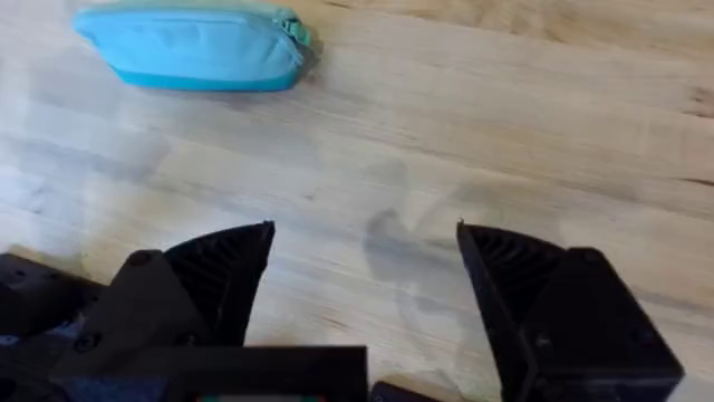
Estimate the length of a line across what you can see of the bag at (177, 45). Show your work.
True span ~ 22.6 cm
Edge pixels: (94, 45), (316, 45)
Span in the image = 316 - 94 = 222 px
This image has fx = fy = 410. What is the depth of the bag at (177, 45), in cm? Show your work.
Depth = focal length * true span / span in the image = 410 * 22.6 / 222 = 41.7 cm
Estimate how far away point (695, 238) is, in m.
0.378
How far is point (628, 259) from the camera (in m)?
0.389
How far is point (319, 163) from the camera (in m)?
0.445
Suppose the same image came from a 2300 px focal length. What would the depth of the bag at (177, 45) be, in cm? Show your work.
Depth = focal length * true span / span in the image = 2300 * 22.6 / 222 = 234.1 cm
